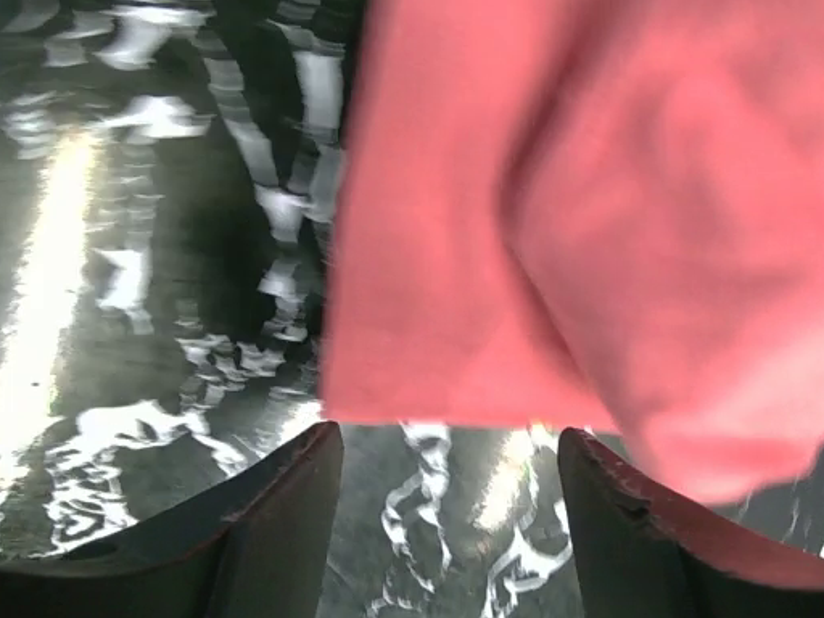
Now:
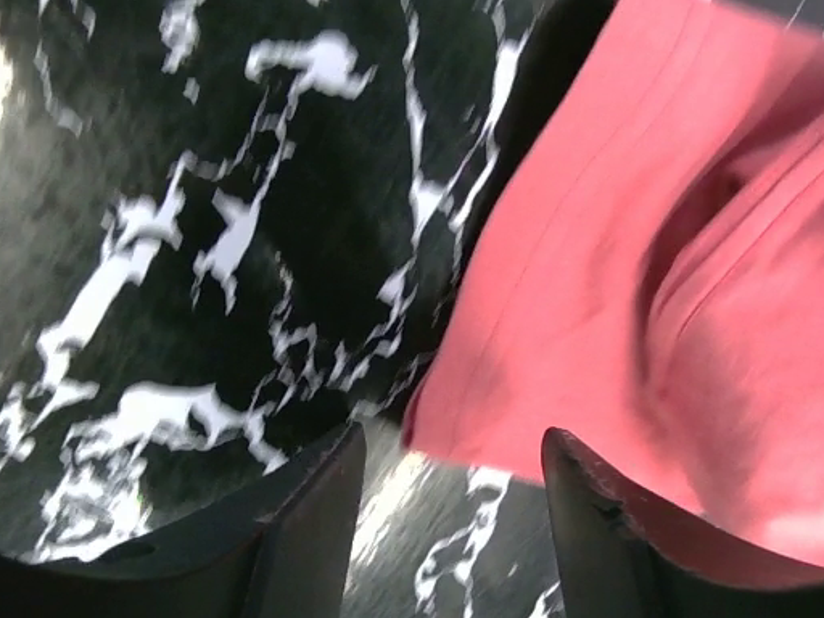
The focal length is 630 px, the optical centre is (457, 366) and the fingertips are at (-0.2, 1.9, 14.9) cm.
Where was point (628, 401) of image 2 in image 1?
[529, 332]
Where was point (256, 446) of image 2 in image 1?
[203, 437]
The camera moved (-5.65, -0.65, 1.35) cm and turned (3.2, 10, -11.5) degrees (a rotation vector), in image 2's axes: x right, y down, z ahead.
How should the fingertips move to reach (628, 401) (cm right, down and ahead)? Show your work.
Match in image 1: (529, 332)
Lens distortion: small
Corrected for the turn = (529, 332) rotated by (-3.2, -10, 11.5) degrees = (421, 371)
Disparity in x = 421 - 628 = -207 px
Pixels from centre = 421 - 457 = -36 px
Depth = (focal length × move right - pixels from centre × move ahead) / disparity = (630 × (-5.65) - (-36) × 1.35) / (-207) = (-3559.5 - (-48.6)) / (-207) = -3510.9 / (-207) = 17.0 cm
Right of the camera = (x - centre x) × depth / focal length = (628 - 457) × 17.0 / 630 = 4.6 cm
Down from the camera = (y - centre y) × depth / focal length = (401 - 366) × 17.0 / 630 = 0.9 cm
From the fingertips = (right, down, depth) - fingertips = (4.6, 0.9, 17.0) - (-0.2, 1.9, 14.9) = (4.8, -1.0, 2.1) cm
Would closing now pinch that exact spot? no
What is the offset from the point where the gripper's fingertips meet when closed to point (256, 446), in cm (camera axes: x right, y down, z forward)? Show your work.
Match in image 1: (203, 437)
Lens distortion: small
Corrected for the turn = (203, 437) rotated by (-3.2, -10, 11.5) degrees = (48, 412)
Disparity in x = 48 - 256 = -208 px
Pixels from centre = 48 - 457 = -409 px
Depth = (focal length × move right - pixels from centre × move ahead) / disparity = (630 × (-5.65) - (-409) × 1.35) / (-208) = (-3559.5 - (-552.15)) / (-208) = -3007.35 / (-208) = 14.5 cm
Right of the camera = (x - centre x) × depth / focal length = (256 - 457) × 14.5 / 630 = -4.6 cm
Down from the camera = (y - centre y) × depth / focal length = (446 - 366) × 14.5 / 630 = 1.8 cm
From the fingertips = (right, down, depth) - fingertips = (-4.6, 1.8, 14.5) - (-0.2, 1.9, 14.9) = (-4.4, -0.1, -0.4) cm
Would closing now pinch that exact spot? maybe
